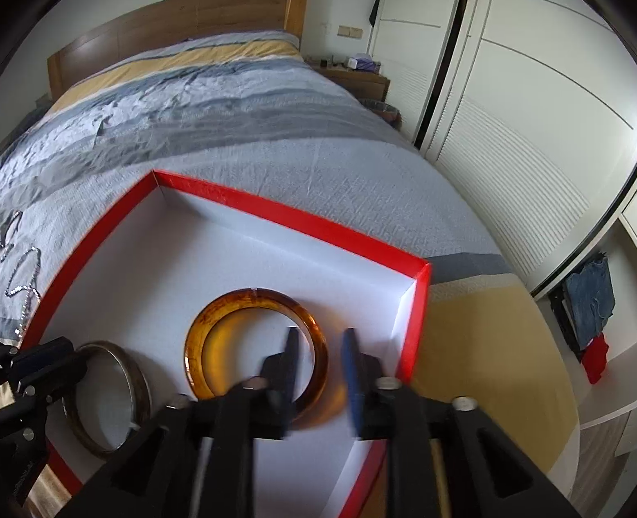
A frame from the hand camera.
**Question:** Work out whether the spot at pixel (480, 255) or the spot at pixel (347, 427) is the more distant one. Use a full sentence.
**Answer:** Comparing the spot at pixel (347, 427) and the spot at pixel (480, 255), the more distant object is the spot at pixel (480, 255).

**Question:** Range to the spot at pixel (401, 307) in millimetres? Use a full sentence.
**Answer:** The range from the camera to the spot at pixel (401, 307) is 143 mm.

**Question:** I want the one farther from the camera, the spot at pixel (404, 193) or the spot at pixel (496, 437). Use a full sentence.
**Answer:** Comparing how far the spot at pixel (404, 193) and the spot at pixel (496, 437) are from the camera, the farther is the spot at pixel (404, 193).

